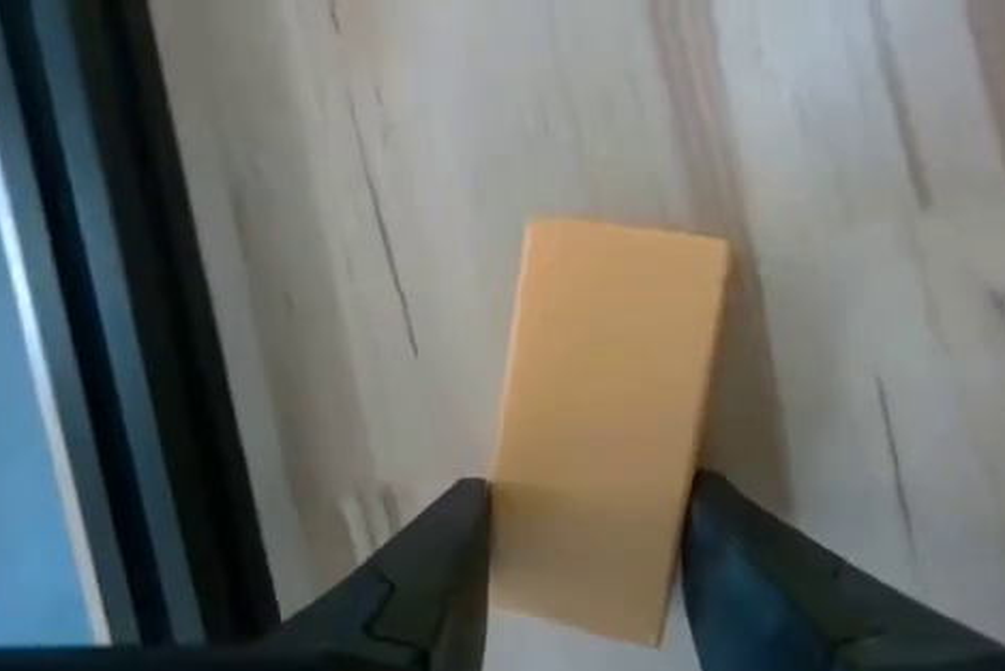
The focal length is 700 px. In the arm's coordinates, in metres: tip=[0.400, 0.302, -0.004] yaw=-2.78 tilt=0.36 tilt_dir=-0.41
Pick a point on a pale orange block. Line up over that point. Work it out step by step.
Pale orange block: pixel (611, 408)
Spot straight below the gripper: (589, 513)
Offset right in the picture ≈ 0.006 m
Offset up in the picture ≈ 0.018 m
Picture right, in the arm's axes = (cos(yaw), sin(yaw)) = (cos(-2.78), sin(-2.78)) = (-0.935, -0.354)
Picture up, in the arm's axes = (-sin(yaw), cos(yaw)) = (0.354, -0.935)
Move = offset right * picture right + offset up * picture up = 0.006 * (-0.935, -0.354) + 0.018 * (0.354, -0.935) = (0.001, -0.019) m
Target = tip + move = (0.400, 0.302) + (0.001, -0.019) = (0.401, 0.283) m
Length of the move = sqrt(0.001^2 + (-0.019)^2) = 0.019 m
Lined up to begin with (within 0.02 m)? 0.019 < 0.02, so yes
